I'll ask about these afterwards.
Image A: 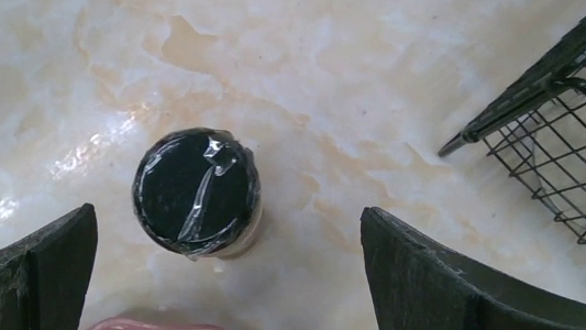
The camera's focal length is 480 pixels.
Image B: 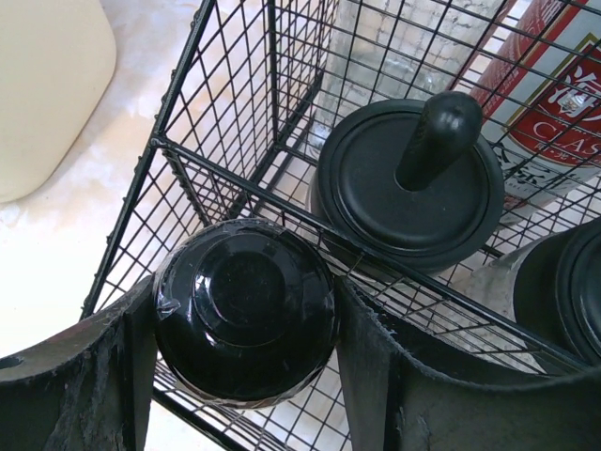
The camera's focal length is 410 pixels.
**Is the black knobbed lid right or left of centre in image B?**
right

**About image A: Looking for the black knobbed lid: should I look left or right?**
left

